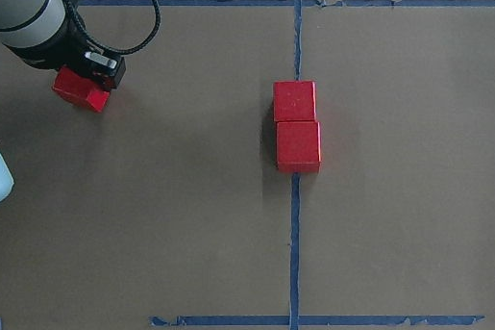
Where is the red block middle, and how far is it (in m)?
(293, 99), 0.794 m
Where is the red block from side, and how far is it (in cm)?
(298, 142), 77.9 cm
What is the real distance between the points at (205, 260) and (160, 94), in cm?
21.6
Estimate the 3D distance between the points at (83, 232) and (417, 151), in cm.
41.1
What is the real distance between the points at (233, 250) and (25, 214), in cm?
25.0
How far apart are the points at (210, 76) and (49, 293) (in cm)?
31.4
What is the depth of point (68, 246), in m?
0.786
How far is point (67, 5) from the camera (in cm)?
65.2
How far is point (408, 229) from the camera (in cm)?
79.5
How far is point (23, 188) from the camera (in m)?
0.804
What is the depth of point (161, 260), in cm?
77.9
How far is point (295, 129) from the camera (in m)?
0.782
